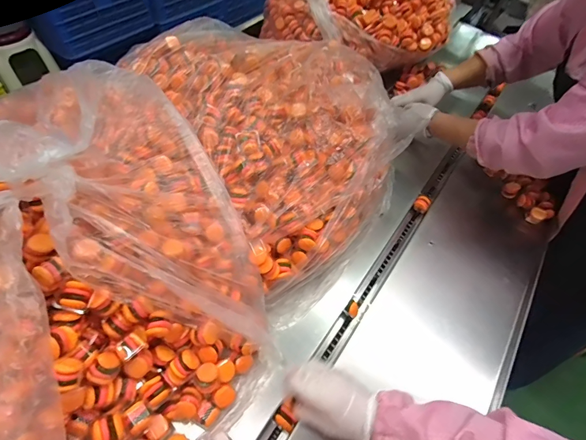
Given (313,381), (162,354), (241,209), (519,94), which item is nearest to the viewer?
(313,381)

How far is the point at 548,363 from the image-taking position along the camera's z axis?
1089 mm

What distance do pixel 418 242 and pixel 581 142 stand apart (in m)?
0.313

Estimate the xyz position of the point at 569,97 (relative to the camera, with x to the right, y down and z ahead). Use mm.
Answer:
(469, -207, 579)

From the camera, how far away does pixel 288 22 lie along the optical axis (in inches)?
35.35

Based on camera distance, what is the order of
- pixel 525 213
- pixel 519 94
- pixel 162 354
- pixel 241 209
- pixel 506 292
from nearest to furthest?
1. pixel 162 354
2. pixel 241 209
3. pixel 506 292
4. pixel 525 213
5. pixel 519 94

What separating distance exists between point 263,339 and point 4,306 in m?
0.303

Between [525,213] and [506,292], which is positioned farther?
[525,213]

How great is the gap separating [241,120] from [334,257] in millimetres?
290

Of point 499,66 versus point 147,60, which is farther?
point 499,66

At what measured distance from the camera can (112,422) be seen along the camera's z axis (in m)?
0.407

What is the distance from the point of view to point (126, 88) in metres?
0.551

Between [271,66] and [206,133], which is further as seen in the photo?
[271,66]

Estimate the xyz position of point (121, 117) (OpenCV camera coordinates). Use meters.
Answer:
(-0.258, -0.155, 0.516)

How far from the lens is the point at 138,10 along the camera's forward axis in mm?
1931

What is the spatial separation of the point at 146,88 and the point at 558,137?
693mm

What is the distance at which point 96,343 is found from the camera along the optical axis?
0.446 meters

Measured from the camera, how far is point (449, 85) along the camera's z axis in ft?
2.791

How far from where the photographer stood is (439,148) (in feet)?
3.005

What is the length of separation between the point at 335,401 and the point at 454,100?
955 millimetres

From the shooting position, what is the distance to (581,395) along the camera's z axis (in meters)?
1.330

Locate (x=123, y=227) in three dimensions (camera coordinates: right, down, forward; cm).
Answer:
(-21.7, 0.9, 43.7)

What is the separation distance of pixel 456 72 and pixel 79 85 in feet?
3.054
